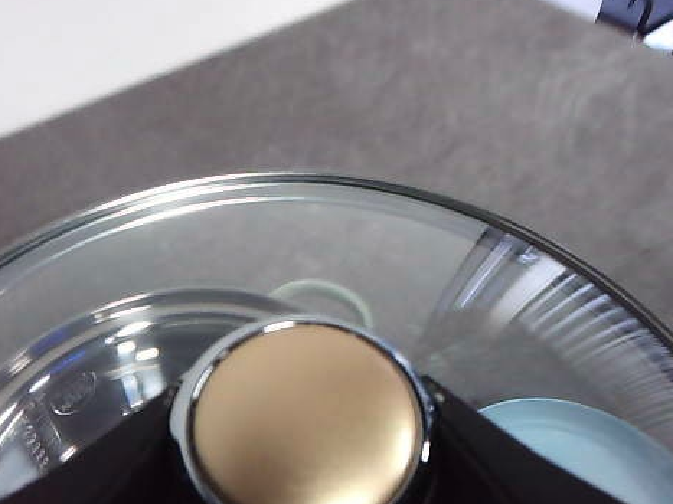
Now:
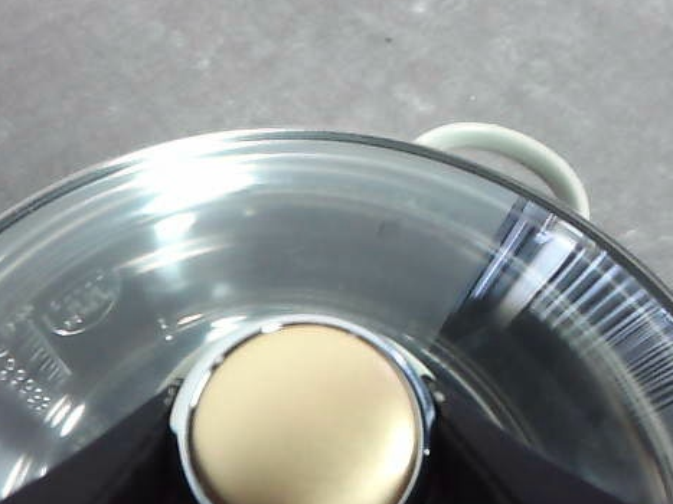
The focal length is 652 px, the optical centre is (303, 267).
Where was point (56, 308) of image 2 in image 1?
[56, 396]
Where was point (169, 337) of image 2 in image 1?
[124, 416]
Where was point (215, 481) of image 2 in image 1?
moved
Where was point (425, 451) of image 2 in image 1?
on the gripper
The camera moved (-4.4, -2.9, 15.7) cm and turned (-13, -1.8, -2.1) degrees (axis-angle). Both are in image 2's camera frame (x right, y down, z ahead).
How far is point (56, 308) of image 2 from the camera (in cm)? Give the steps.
Match in image 1: (56, 396)
Lens distortion: small
Without the rotation = (56, 396) rotated by (13, 1.8, 2.1) degrees = (81, 237)
Disparity in y = 237 − 308 = -71 px
Pixels from centre = 237 − 267 = -30 px
Depth = (focal length × move down − pixels from centre × move ahead) / disparity = (652 × (-2.9) − (-30) × 15.7) / (-71) = (-1890.8 − (-471)) / (-71) = -1419.8 / (-71) = 20.0 cm
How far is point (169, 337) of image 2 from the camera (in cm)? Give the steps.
Match in image 1: (124, 416)
Lens distortion: small
Without the rotation = (124, 416) rotated by (13, 1.8, 2.1) degrees = (147, 259)
Disparity in y = 259 − 337 = -78 px
Pixels from centre = 259 − 267 = -8 px
Depth = (focal length × move down − pixels from centre × move ahead) / disparity = (652 × (-2.9) − (-8) × 15.7) / (-78) = (-1890.8 − (-125.6)) / (-78) = -1765.2 / (-78) = 22.6 cm
